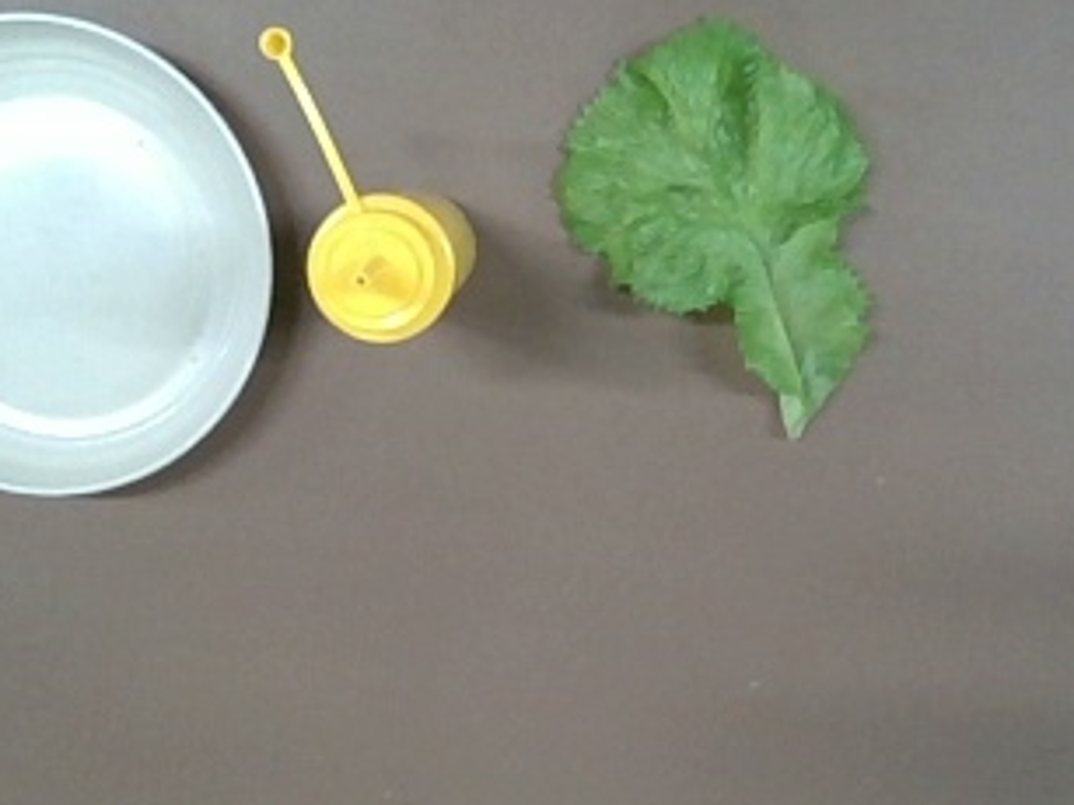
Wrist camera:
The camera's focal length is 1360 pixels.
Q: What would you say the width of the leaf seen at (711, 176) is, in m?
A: 0.143m.
